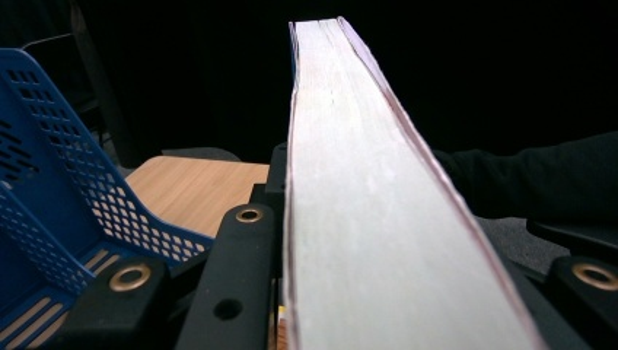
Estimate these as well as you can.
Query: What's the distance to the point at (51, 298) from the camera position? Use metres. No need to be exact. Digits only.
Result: 0.38
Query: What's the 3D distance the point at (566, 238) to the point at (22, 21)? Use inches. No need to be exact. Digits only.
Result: 108
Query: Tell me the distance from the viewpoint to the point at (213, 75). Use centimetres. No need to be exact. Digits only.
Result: 128
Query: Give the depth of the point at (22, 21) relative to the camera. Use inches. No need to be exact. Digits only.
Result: 75
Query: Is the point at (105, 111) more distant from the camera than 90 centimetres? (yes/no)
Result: yes
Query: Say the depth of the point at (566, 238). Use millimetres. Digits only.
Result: 370
